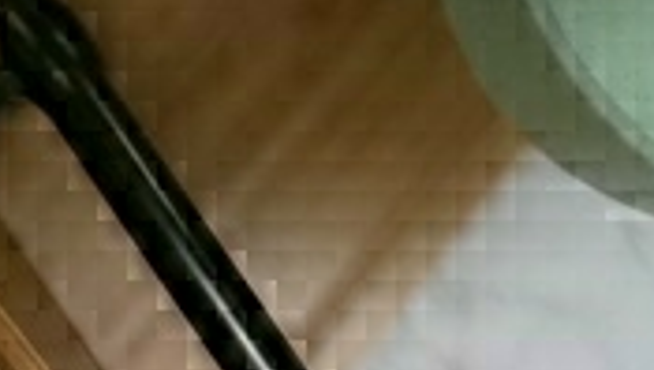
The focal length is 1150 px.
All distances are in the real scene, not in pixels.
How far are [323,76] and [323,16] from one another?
0.074 ft

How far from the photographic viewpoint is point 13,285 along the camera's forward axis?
0.357 metres

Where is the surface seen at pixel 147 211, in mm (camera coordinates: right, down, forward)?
(-54, 8, 344)

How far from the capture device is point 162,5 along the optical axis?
0.428 meters

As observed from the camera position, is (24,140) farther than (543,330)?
No

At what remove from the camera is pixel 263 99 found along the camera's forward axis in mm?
430

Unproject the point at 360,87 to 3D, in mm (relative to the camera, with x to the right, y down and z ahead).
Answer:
(12, -36, 434)

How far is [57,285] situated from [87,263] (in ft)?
0.045

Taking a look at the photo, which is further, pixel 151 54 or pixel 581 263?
pixel 581 263

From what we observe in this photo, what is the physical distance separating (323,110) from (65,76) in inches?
4.68

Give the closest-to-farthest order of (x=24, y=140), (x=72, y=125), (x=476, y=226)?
(x=72, y=125)
(x=24, y=140)
(x=476, y=226)

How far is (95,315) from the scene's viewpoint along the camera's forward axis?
0.418 metres

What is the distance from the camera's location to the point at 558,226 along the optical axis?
45.5 centimetres

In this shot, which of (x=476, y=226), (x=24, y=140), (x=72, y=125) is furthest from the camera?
(x=476, y=226)

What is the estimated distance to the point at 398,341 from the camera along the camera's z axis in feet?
1.465

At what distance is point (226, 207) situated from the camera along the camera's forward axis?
1.401 ft

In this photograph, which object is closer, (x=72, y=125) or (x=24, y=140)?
(x=72, y=125)

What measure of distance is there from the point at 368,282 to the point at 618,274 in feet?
0.325

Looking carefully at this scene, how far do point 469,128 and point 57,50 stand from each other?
166 millimetres

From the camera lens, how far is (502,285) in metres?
0.452

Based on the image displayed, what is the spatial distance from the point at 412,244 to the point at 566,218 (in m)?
0.063

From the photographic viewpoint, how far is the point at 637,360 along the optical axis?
458mm

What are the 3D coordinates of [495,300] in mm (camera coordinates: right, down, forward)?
(64, 45, 452)
